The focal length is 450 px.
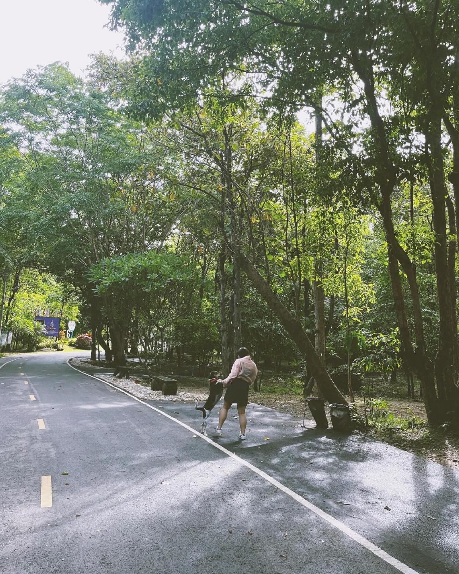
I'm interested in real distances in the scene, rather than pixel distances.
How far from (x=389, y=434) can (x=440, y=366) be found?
6.63ft

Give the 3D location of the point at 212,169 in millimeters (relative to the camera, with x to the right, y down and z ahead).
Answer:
(-605, -4138, 15673)

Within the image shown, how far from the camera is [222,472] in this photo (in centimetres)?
696

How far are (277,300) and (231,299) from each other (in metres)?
9.14

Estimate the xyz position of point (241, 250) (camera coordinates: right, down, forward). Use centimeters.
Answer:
(41, -123, 1493)

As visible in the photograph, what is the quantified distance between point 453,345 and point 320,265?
561cm

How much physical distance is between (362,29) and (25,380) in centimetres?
1922

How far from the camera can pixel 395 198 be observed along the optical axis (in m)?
18.6

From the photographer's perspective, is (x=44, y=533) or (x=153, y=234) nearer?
(x=44, y=533)

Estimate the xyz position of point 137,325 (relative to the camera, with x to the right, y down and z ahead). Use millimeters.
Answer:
(-4622, 1918, 22550)

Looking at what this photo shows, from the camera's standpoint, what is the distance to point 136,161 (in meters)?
21.4

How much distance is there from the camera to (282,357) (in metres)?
26.5

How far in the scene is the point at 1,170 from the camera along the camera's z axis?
2232 centimetres

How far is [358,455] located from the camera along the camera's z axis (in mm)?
8372

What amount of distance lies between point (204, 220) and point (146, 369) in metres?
9.17

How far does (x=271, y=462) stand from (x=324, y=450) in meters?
1.54

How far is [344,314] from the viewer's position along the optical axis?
18.1 meters

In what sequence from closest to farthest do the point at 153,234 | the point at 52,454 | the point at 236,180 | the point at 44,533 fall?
the point at 44,533 < the point at 52,454 < the point at 236,180 < the point at 153,234

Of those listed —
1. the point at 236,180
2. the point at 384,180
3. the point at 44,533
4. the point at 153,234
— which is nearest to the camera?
the point at 44,533

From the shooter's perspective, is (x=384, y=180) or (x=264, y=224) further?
(x=264, y=224)

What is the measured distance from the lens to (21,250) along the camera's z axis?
33.6m

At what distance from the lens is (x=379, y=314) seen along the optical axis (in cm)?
2004

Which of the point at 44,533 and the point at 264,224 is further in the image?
the point at 264,224
